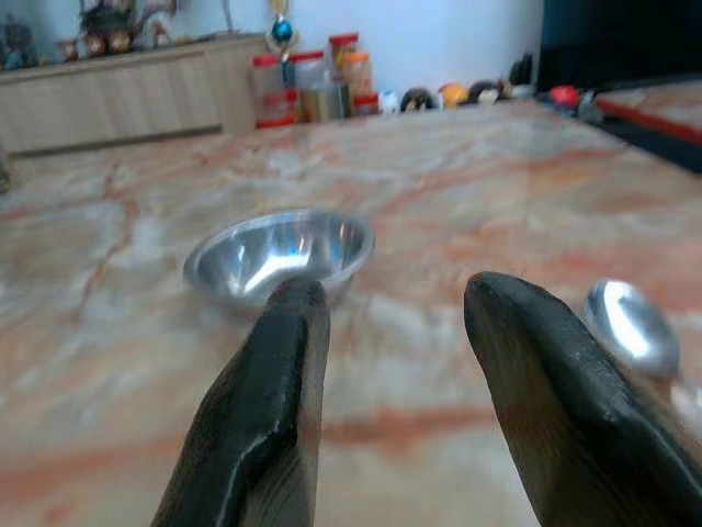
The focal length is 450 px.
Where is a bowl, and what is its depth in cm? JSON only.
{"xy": [242, 262], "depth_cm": 32.8}
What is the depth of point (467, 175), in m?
0.507
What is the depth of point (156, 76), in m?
0.977
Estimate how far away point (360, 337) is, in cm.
26.9
